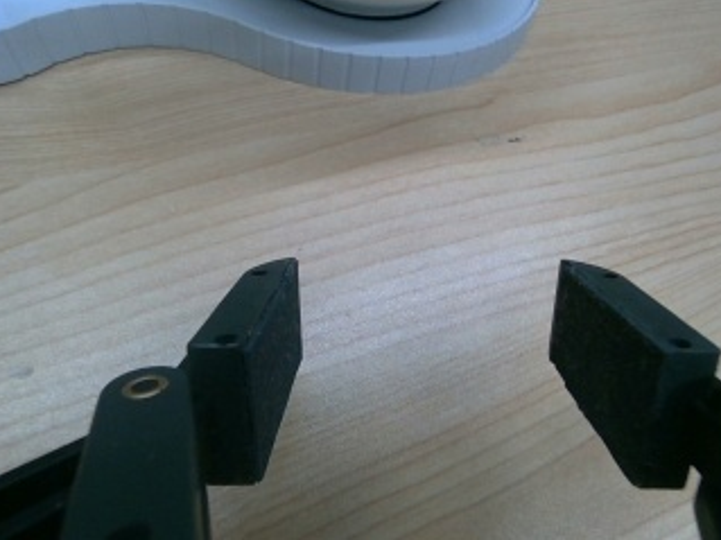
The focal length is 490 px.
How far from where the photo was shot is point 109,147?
147 mm

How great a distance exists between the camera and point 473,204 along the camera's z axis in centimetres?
15.5

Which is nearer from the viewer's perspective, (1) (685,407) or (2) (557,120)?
(1) (685,407)

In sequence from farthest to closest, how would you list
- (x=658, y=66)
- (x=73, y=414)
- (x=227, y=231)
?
(x=658, y=66), (x=227, y=231), (x=73, y=414)

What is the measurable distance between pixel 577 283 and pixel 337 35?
0.12 m

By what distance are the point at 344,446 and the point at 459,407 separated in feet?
0.10

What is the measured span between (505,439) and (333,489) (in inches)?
1.68

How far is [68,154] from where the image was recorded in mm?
144

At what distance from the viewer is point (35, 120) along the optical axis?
0.15m

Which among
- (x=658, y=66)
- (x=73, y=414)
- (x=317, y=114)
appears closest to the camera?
(x=73, y=414)

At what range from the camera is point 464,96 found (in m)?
0.18

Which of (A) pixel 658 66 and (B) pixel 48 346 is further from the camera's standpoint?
(A) pixel 658 66

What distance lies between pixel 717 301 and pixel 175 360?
159 mm

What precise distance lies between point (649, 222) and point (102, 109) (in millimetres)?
182

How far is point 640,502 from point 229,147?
0.15m

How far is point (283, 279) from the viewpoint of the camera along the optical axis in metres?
0.09

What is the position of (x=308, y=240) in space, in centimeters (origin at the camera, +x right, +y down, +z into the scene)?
(-1.4, -0.8, 13.9)

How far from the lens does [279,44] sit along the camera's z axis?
164 mm

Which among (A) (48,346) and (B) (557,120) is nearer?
(A) (48,346)

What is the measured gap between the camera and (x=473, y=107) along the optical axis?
0.18 metres

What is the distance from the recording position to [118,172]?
143mm

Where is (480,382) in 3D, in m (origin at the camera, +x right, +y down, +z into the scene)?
(0.031, 0.029, 0.124)

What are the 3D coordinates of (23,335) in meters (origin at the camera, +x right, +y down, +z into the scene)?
(-0.078, 0.015, 0.115)
